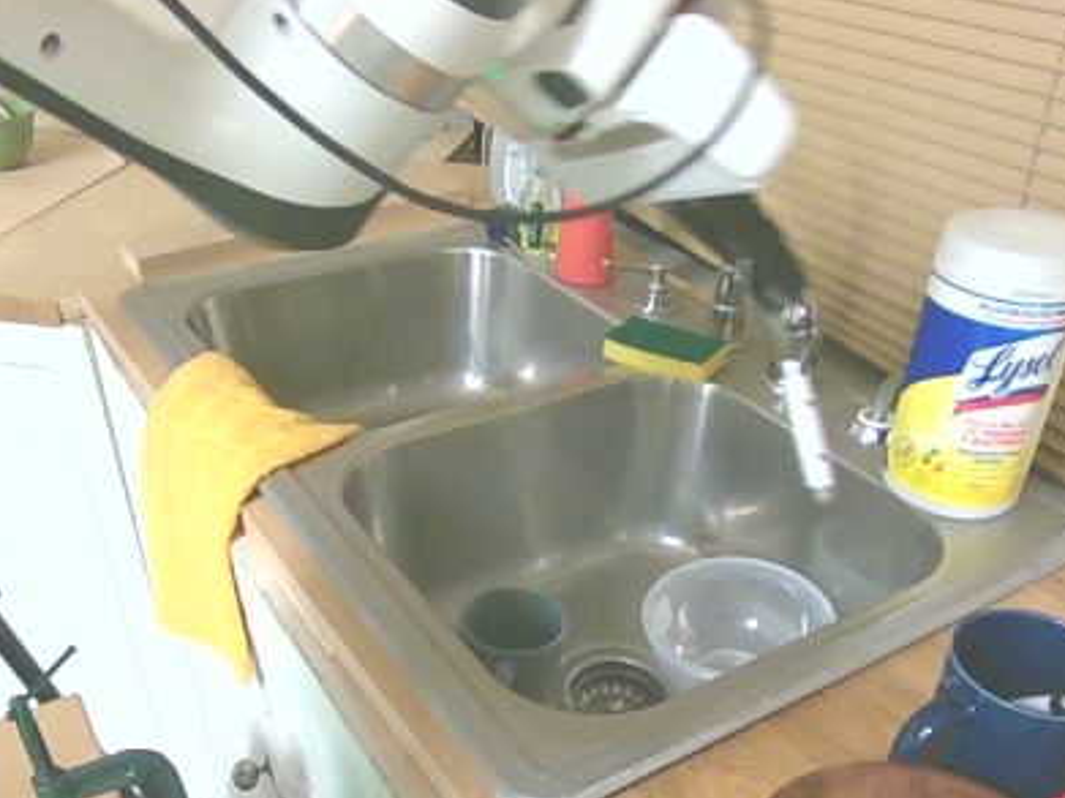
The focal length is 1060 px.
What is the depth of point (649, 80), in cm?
47.0
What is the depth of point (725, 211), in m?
0.575
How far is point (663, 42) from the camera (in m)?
0.471
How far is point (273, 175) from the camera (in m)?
0.446
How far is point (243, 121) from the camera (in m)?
0.434
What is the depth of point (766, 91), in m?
0.480
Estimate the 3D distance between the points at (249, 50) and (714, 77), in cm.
20.1
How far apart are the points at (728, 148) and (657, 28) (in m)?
0.062
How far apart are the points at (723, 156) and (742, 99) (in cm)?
2.6
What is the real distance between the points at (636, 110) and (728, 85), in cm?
4.2
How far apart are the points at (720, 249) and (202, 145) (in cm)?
30.3
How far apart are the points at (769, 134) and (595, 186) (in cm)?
15.2
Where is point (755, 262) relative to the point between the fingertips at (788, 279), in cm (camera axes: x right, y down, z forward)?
-2.5, -0.3, -2.4
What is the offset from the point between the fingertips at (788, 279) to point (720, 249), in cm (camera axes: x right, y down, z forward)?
-4.2, -1.4, -1.1
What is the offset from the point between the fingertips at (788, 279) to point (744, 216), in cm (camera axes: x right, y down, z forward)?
-3.4, -2.4, -3.9
